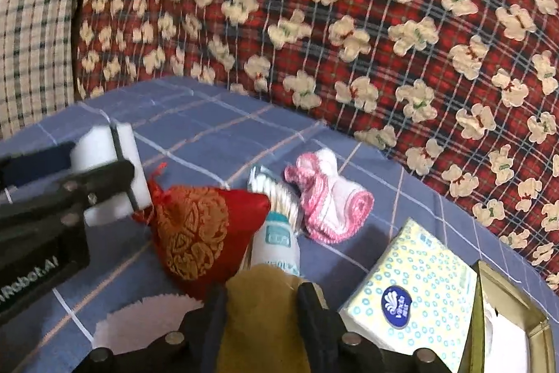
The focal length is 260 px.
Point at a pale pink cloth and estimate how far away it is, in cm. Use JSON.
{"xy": [337, 204], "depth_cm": 21.4}
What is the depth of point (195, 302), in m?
0.135
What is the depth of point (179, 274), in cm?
15.5
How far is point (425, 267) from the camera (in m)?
0.155
